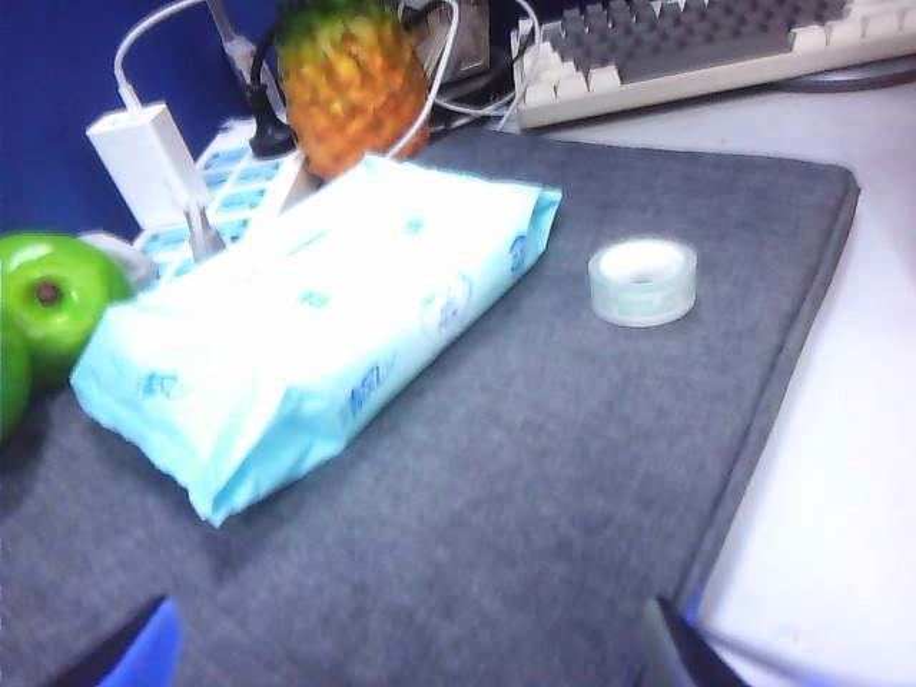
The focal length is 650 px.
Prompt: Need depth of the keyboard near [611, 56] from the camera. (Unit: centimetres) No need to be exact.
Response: 50 centimetres

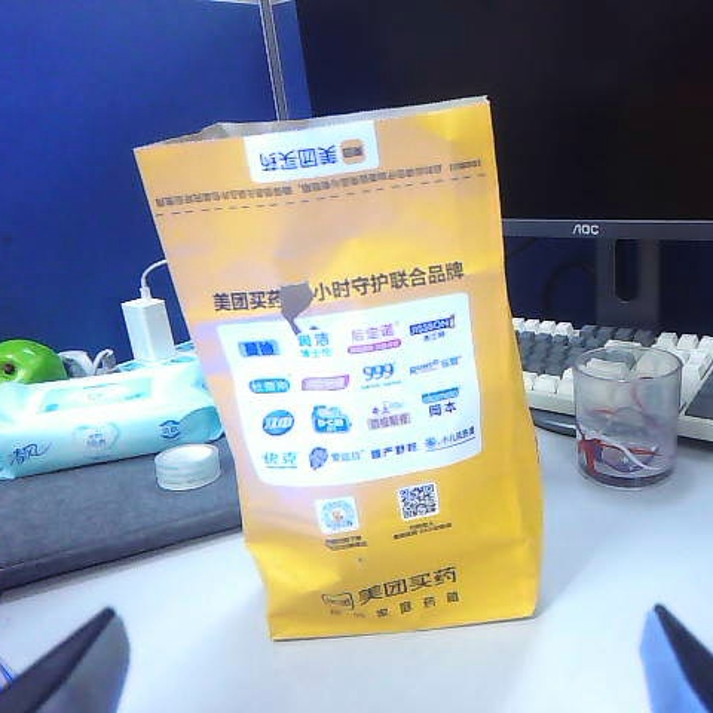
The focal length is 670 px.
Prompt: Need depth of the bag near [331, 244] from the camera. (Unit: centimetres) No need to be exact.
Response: 29 centimetres

